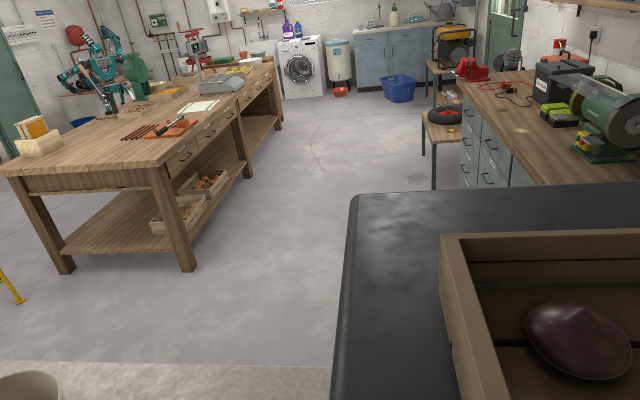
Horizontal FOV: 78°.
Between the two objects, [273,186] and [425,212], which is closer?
[425,212]

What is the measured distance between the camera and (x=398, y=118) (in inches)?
187.11

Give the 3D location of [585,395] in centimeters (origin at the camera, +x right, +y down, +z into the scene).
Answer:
(10.8, 8.0, 16.0)

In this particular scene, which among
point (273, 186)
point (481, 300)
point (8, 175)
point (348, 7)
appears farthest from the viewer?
point (348, 7)

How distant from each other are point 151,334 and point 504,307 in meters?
2.21

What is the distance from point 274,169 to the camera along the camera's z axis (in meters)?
3.83

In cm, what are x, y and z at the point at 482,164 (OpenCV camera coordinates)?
(90.2, -19.7, 218.1)

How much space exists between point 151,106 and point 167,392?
2794mm

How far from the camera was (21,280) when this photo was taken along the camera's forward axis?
266.3 cm

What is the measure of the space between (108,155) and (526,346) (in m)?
2.46

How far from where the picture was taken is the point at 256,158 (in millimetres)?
4144

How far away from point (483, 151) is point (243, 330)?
159.7 centimetres

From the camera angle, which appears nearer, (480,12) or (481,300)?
(481,300)

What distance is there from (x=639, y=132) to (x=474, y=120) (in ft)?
3.88

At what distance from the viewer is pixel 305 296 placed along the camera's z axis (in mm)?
2190

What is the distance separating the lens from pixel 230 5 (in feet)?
20.02

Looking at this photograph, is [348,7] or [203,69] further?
[348,7]

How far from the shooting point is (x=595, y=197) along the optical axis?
0.30m

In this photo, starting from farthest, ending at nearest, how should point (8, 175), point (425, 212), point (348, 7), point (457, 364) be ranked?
point (348, 7) > point (8, 175) > point (425, 212) > point (457, 364)

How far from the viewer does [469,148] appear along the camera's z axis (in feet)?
8.15

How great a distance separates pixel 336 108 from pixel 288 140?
4.120 ft

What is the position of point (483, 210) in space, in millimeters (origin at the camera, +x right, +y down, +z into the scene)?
(125, 8, 301)

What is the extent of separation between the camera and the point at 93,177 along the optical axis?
2274mm
